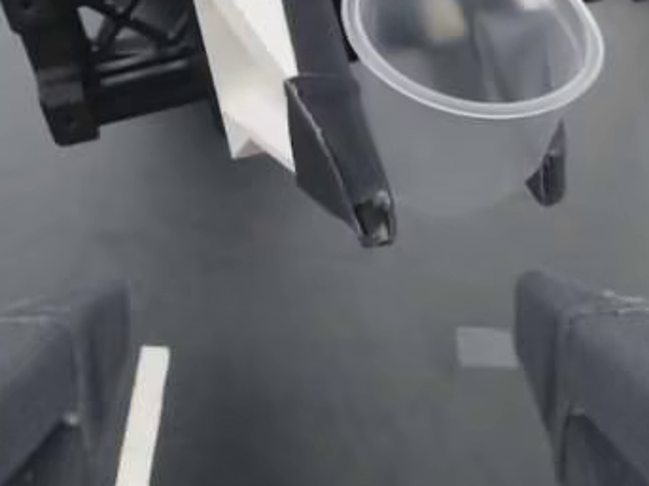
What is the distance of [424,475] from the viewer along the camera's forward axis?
336 millimetres

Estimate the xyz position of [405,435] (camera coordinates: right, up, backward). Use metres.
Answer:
(0.023, -0.056, -0.347)

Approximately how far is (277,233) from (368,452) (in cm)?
10.2

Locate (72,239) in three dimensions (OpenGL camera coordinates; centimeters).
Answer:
(-8.4, 0.1, -40.5)

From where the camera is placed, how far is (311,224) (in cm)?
42.2

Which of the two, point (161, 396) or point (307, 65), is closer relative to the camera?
point (307, 65)

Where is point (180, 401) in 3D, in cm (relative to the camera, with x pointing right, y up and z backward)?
(-4.2, -4.6, -35.1)

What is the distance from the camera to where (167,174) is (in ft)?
1.436

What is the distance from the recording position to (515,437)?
350 millimetres

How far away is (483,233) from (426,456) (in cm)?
10.9

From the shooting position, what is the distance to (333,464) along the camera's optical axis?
13.26 inches

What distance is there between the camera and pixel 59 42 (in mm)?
238

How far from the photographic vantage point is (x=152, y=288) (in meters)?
0.389

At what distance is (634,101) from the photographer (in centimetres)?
50.4

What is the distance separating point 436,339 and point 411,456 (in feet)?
0.168

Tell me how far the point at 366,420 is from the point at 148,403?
63 millimetres

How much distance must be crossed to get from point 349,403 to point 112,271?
0.093 metres

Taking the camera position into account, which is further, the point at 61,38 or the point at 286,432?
the point at 286,432

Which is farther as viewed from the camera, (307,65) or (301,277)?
(301,277)

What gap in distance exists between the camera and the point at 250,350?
370 millimetres

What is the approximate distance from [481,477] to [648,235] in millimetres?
138
